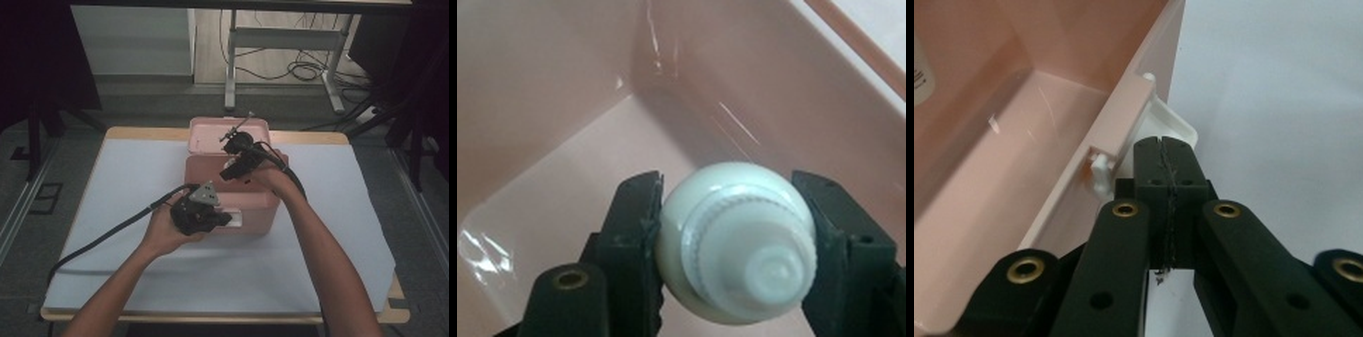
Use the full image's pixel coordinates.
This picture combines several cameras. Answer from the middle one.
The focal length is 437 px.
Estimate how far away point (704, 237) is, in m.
0.078
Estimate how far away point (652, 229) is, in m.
0.083
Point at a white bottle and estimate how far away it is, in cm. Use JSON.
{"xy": [736, 243], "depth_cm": 7.6}
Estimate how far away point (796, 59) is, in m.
0.144
